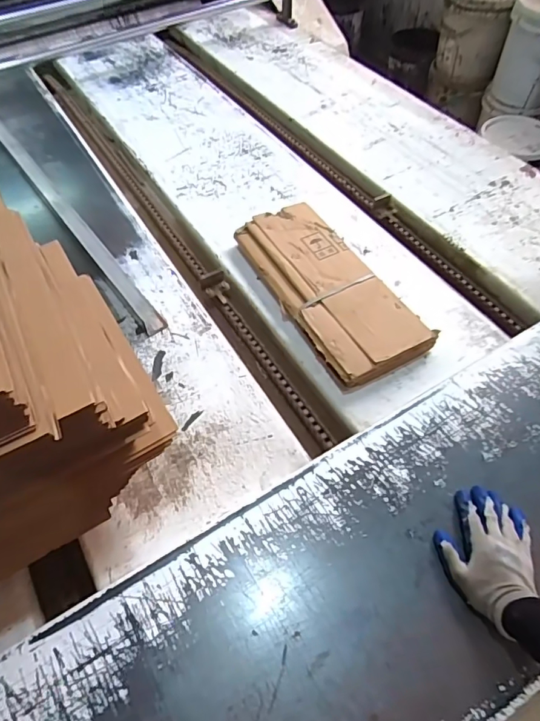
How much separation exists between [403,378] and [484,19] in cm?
127.9

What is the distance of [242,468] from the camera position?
29.43 inches

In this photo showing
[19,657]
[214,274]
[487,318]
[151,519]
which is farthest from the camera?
[214,274]

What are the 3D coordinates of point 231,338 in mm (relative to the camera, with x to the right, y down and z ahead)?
(-75, -42, 921)

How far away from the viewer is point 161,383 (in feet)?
2.724

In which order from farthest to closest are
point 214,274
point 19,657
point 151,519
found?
point 214,274 > point 151,519 > point 19,657

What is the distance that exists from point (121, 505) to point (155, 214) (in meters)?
0.668

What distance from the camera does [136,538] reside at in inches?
26.84

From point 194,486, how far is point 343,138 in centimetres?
92.7

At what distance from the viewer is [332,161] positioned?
1128 mm

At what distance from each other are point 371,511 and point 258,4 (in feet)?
5.087

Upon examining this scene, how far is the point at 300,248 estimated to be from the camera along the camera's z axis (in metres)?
0.945

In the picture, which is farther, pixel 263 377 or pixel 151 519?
pixel 263 377

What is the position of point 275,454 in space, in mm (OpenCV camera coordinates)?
(8, 152, 761)

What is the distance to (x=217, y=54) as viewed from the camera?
1.393 m

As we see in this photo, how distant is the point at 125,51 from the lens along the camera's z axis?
1409 mm

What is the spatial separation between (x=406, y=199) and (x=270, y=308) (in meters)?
0.427

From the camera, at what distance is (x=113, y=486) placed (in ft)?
2.110

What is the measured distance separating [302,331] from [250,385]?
0.454 feet

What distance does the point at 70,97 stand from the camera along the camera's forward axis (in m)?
1.318

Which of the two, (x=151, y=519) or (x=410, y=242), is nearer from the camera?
(x=151, y=519)

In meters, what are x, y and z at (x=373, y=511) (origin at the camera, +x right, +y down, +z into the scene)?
(0.145, 0.211, 0.661)

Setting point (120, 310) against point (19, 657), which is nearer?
point (19, 657)
